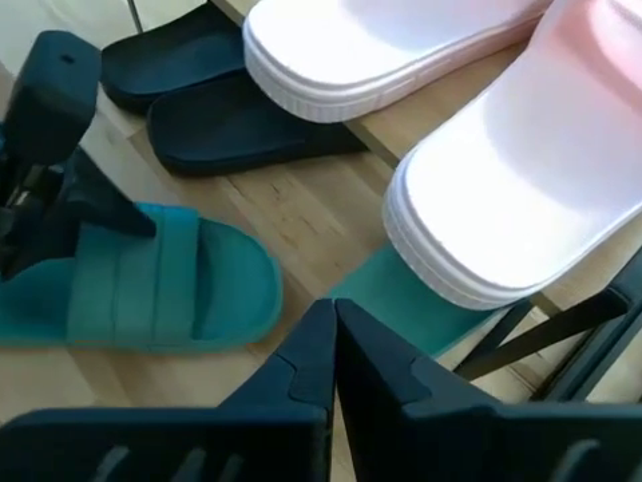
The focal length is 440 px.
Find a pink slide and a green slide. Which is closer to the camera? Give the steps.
Pink slide: at (587, 129), depth ≈ 19.0 cm
Green slide: at (171, 293), depth ≈ 28.6 cm
Depths: 19.0 < 28.6
Answer: pink slide
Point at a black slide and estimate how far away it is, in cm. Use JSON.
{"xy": [222, 131], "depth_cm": 36.3}
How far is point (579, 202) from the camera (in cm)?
17.6
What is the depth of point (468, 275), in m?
0.155
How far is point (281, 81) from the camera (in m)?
0.193
